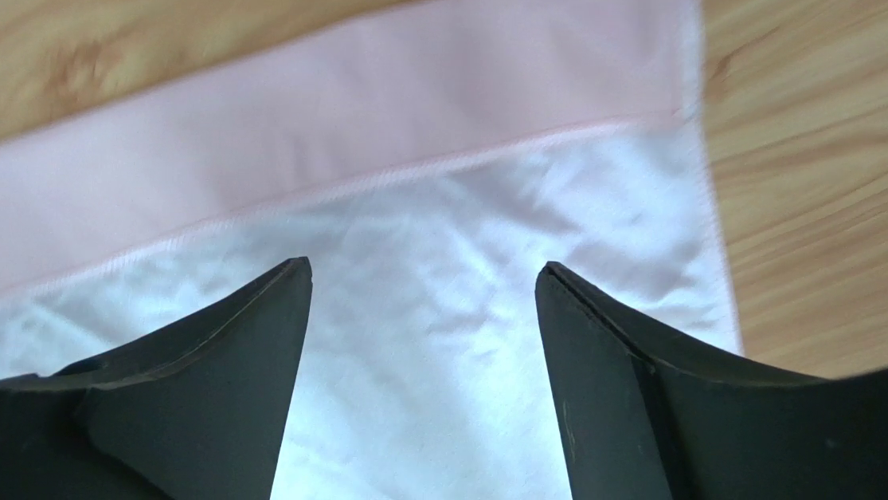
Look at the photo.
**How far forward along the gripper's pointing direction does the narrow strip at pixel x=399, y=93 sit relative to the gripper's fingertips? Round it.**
10 centimetres along the approach axis.

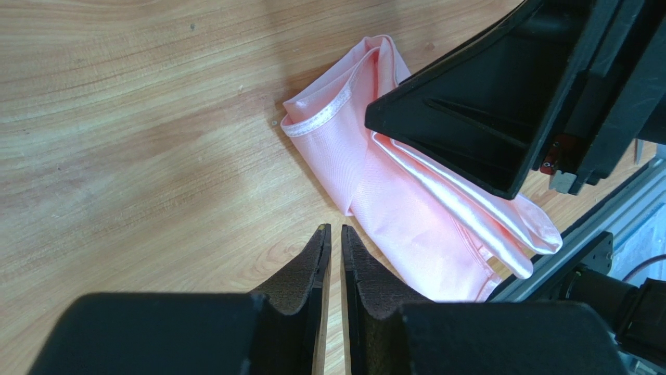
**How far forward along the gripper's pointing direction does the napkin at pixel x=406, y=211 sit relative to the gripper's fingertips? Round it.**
8 centimetres along the approach axis.

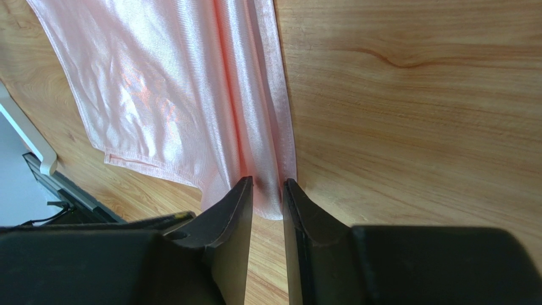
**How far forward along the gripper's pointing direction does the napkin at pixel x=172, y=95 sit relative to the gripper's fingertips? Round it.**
7 centimetres along the approach axis.

